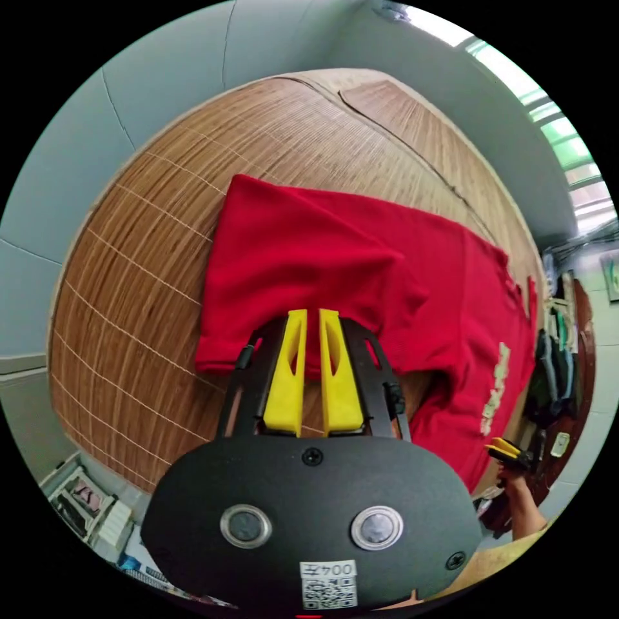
<question>Which has more distance from the camera: the surface at (x=293, y=442) or the surface at (x=474, y=295)?
[A] the surface at (x=474, y=295)
[B] the surface at (x=293, y=442)</question>
<answer>[A] the surface at (x=474, y=295)</answer>
<question>Measure the surface at (x=448, y=176) to the surface at (x=474, y=295), straight line.
[A] 288 millimeters
[B] 162 millimeters</question>
<answer>[A] 288 millimeters</answer>
<question>Could you tell me how far apart the surface at (x=293, y=442) and the surface at (x=451, y=220) really are?
[A] 70 millimeters
[B] 221 millimeters
[C] 392 millimeters
[D] 124 millimeters</question>
<answer>[C] 392 millimeters</answer>
